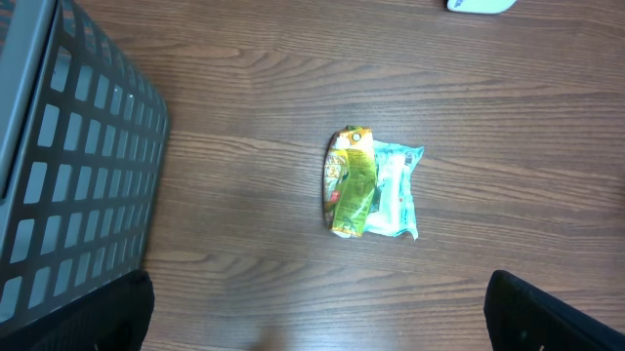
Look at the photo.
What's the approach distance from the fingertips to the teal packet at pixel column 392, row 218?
Looks like 26.6 centimetres.
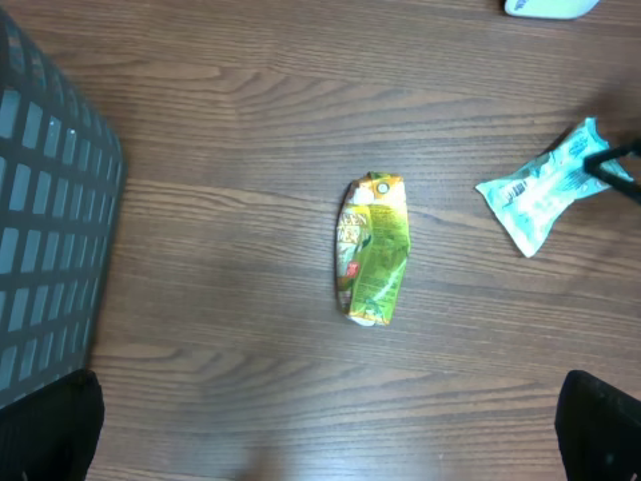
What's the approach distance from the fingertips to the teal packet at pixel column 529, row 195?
Looks like 33.2 centimetres.
